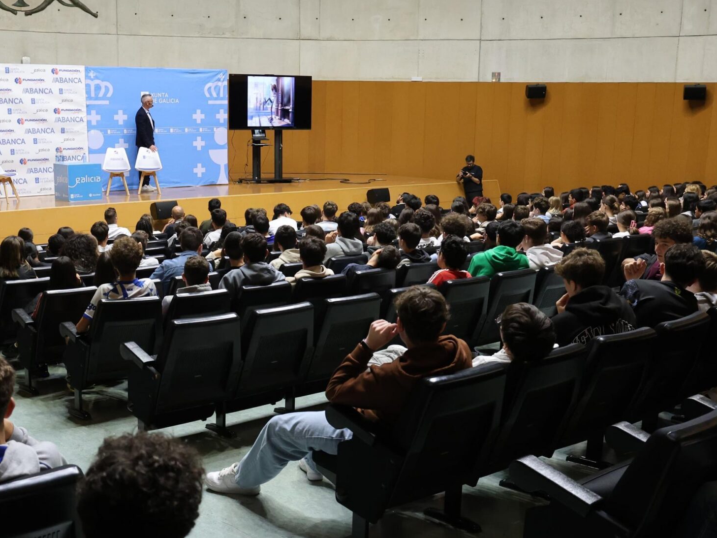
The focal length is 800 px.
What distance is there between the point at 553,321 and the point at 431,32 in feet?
42.3

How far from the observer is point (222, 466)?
3.93 metres

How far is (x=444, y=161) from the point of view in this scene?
52.9 feet

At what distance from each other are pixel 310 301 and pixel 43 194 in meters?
8.31

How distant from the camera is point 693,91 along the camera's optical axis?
1447 centimetres

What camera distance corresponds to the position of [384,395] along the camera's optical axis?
301cm

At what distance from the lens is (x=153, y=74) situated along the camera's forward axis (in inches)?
490

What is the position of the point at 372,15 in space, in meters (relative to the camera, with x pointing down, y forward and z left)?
(-4.90, 15.78, -0.24)

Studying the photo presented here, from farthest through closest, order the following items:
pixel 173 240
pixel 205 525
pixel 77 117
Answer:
pixel 77 117
pixel 173 240
pixel 205 525

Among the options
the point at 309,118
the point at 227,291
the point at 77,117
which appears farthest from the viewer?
the point at 309,118

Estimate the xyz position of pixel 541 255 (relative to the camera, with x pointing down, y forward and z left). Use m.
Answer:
(-0.09, 6.09, -1.34)

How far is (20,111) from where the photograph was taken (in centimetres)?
1089

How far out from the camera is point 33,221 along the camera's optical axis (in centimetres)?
962

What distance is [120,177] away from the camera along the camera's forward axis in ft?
41.4

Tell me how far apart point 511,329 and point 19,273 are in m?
3.92

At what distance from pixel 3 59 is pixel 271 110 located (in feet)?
14.9

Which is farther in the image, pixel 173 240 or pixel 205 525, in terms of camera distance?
pixel 173 240

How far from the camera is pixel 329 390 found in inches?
123

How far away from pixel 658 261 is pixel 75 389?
4137 millimetres

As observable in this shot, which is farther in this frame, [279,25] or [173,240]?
[279,25]

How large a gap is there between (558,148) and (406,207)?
293 inches

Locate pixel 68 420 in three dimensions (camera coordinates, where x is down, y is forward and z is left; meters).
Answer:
(0.89, 4.52, 1.71)

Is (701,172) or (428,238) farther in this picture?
(701,172)
